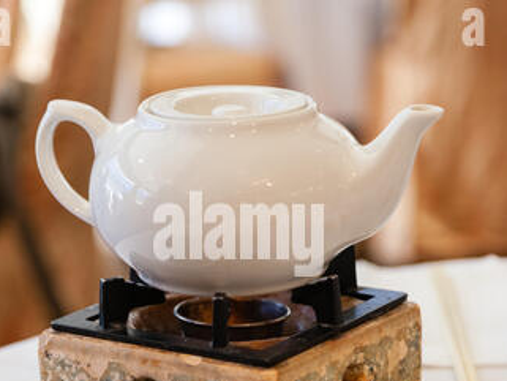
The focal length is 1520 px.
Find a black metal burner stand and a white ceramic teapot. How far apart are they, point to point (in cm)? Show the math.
Black metal burner stand: at (221, 347), depth ≈ 80.5 cm
White ceramic teapot: at (232, 184), depth ≈ 78.9 cm
Offset in the image plane ≈ 8.6 cm
Depth offset = 80.5 - 78.9 = 1.6 cm
Distance = sqrt(offset in the image plane^2 + depth offset^2) = sqrt(8.6^2 + 1.6^2) = 8.7 cm
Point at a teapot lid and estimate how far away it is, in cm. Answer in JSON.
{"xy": [226, 103], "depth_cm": 84.2}
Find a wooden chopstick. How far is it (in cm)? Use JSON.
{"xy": [460, 345], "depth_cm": 96.4}
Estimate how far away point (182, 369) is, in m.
0.810
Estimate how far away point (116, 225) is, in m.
0.823
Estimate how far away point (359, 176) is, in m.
0.820
